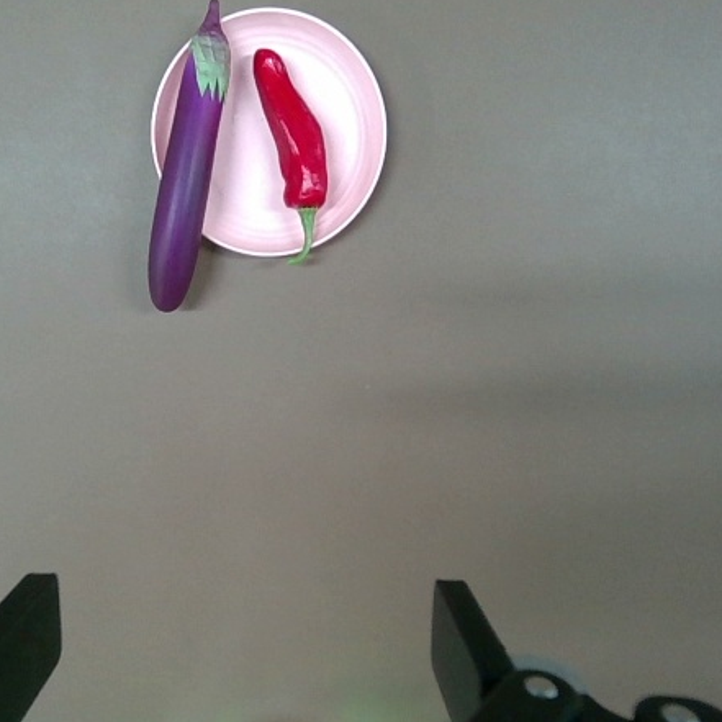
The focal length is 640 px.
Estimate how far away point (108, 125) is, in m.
0.561
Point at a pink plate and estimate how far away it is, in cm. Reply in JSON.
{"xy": [251, 221], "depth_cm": 56.7}
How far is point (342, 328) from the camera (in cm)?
59.3
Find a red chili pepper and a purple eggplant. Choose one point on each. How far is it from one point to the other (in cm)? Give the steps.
Red chili pepper: pixel (293, 125), depth ≈ 51.4 cm
Purple eggplant: pixel (207, 71), depth ≈ 49.3 cm
Offset in the image plane ≈ 7.6 cm
Depth offset = 51.4 - 49.3 = 2.1 cm
Straight-line distance = sqrt(offset in the image plane^2 + depth offset^2) = sqrt(7.6^2 + 2.1^2) = 7.9 cm
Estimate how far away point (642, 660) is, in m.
0.659
